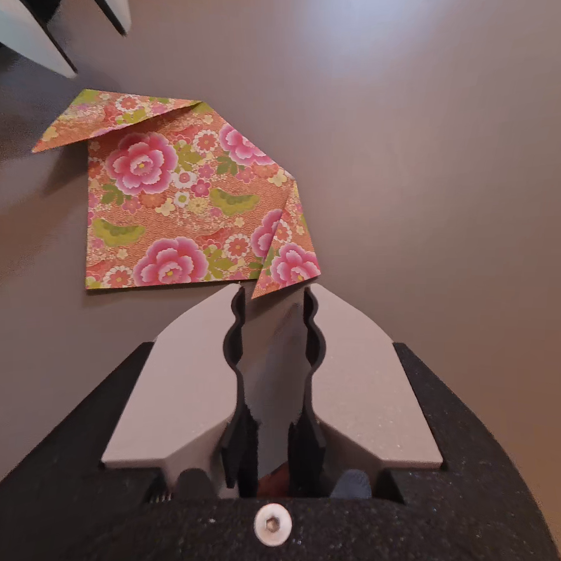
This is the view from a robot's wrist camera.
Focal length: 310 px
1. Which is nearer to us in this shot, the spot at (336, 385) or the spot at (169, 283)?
the spot at (336, 385)
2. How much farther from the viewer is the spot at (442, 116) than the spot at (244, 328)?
3.2 centimetres
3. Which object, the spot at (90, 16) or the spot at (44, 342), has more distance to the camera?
the spot at (90, 16)
